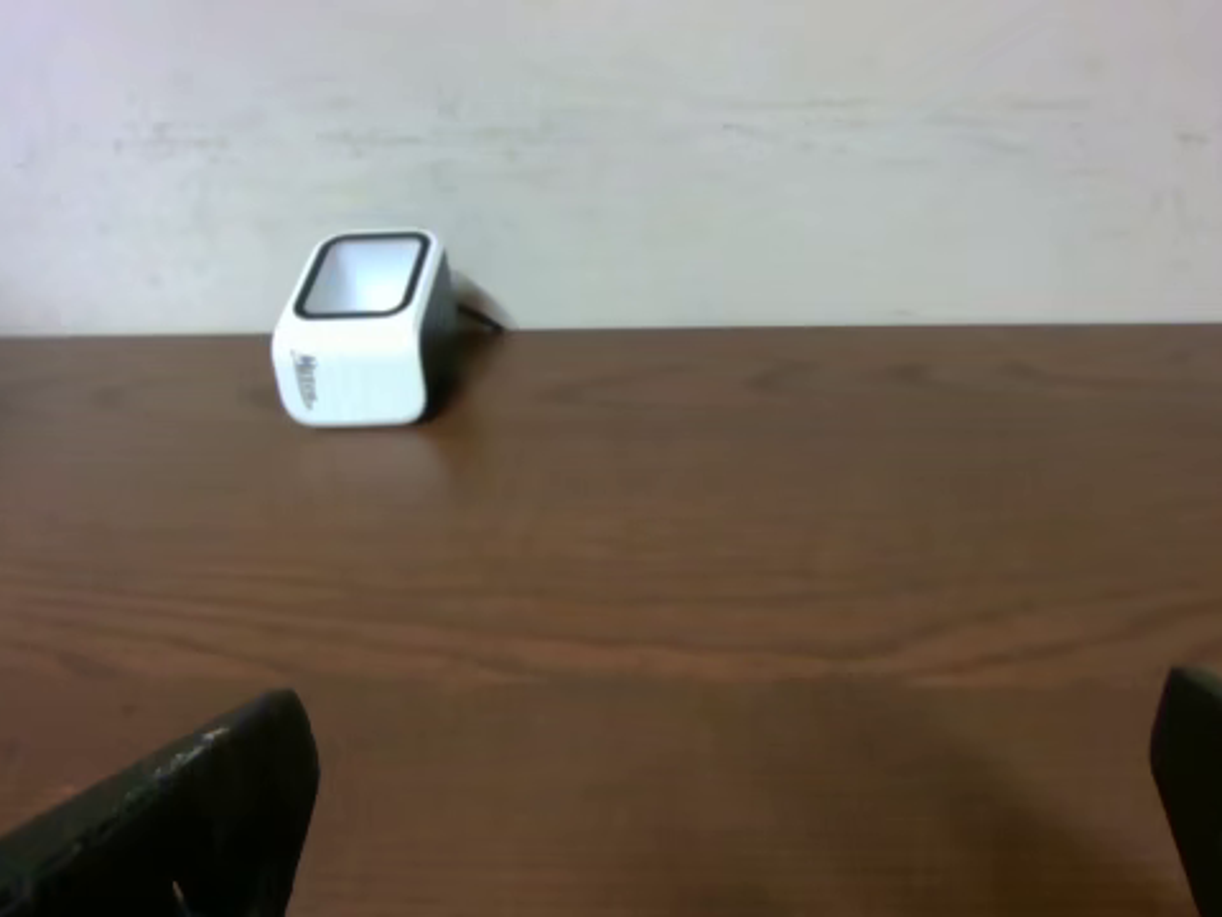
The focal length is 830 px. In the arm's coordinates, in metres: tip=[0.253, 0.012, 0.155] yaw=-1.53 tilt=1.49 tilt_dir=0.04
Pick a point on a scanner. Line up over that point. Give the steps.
Scanner: at (370, 327)
Spot straight below the gripper: below the picture
Gap right in the picture ≈ -0.203 m
Gap up in the picture ≈ 0.381 m
Picture right, in the arm's axes = (cos(yaw), sin(yaw)) = (cos(-1.53), sin(-1.53)) = (0.041, -0.999)
Picture up, in the arm's axes = (-sin(yaw), cos(yaw)) = (0.999, 0.041)
Move = gap right * picture right + gap up * picture up = -0.203 * (0.041, -0.999) + 0.381 * (0.999, 0.041) = (0.372, 0.218) m
Goal = tip + move = (0.253, 0.012) + (0.372, 0.218) = (0.625, 0.230) m
Distance to move = sqrt(0.372^2 + 0.218^2) = 0.431 m
Already lined up (within 0.02 m)? 0.431 >= 0.02, so no
